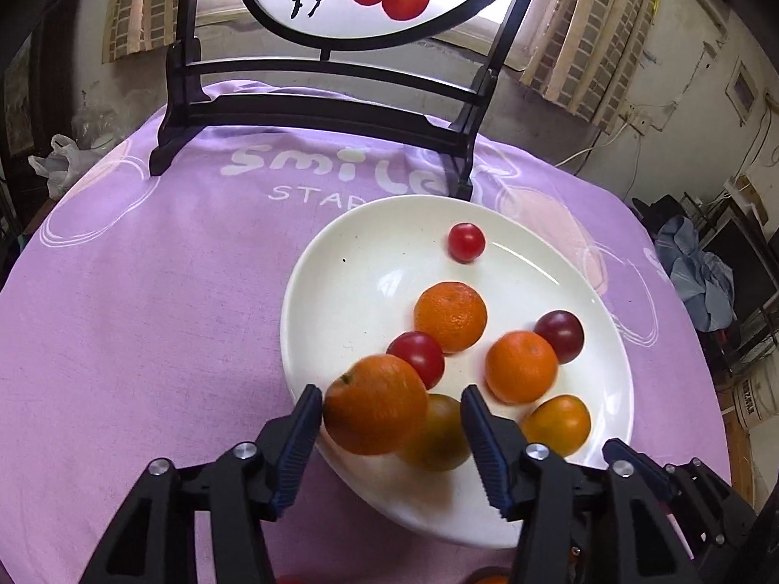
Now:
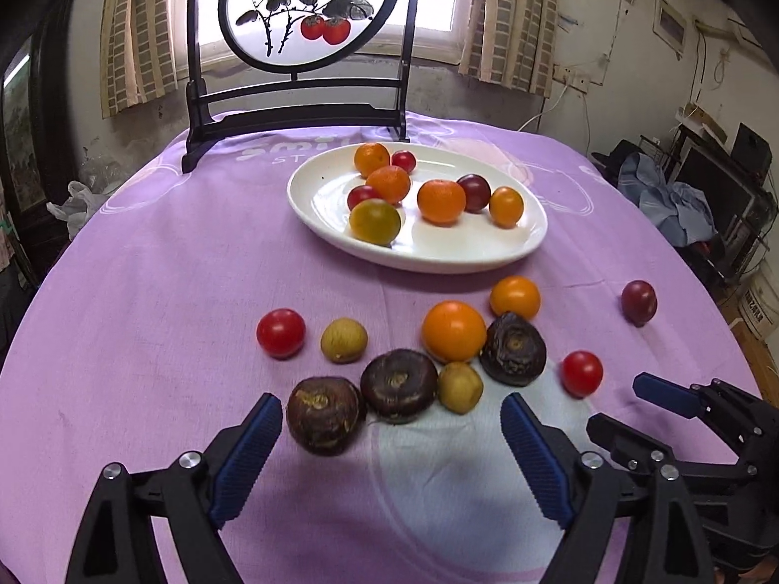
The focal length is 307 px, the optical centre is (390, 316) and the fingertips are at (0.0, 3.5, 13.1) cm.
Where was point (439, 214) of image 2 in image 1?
[516, 397]
